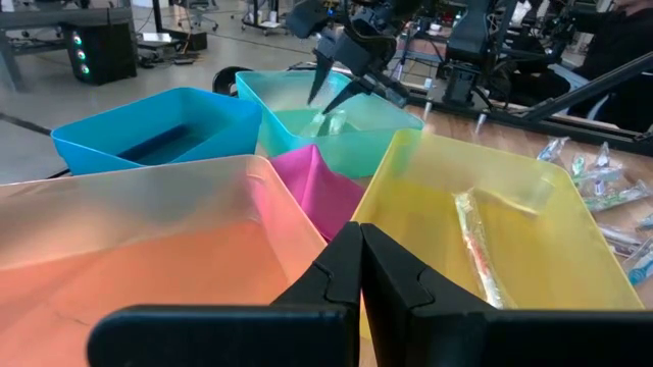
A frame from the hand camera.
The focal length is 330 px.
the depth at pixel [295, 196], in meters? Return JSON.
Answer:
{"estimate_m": 0.341}
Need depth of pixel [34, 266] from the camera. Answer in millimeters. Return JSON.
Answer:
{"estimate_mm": 274}
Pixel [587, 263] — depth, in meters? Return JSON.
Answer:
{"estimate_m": 0.282}
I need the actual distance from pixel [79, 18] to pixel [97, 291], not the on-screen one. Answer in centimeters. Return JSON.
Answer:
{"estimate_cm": 368.0}
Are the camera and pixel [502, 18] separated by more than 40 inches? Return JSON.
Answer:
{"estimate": false}
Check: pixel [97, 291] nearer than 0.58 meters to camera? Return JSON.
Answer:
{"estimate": true}
